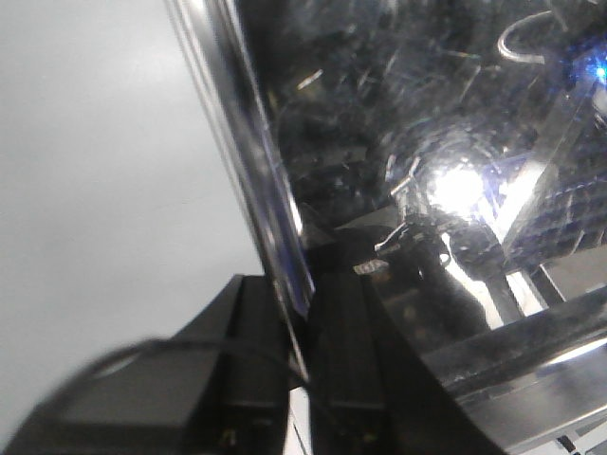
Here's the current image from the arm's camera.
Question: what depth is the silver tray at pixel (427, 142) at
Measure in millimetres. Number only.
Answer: 147

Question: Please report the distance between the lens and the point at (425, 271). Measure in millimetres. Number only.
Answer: 156

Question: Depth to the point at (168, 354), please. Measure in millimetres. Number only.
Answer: 73

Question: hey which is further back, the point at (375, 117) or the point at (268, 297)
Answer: point at (375, 117)

